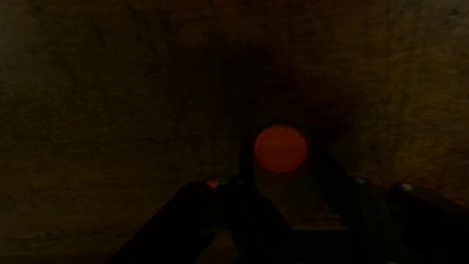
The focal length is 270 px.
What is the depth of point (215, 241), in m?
0.220
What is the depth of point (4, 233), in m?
0.237
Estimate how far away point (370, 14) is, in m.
0.125
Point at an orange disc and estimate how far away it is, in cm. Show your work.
Location: (280, 146)
Edges: (254, 148), (307, 148)
Size in pixels = 307 - 254 = 53 px
Actual size ~ 3.1 cm
Distance from the camera = focal length * actual size / size in pixels = 270 * 3.1 / 53 = 15.8 cm
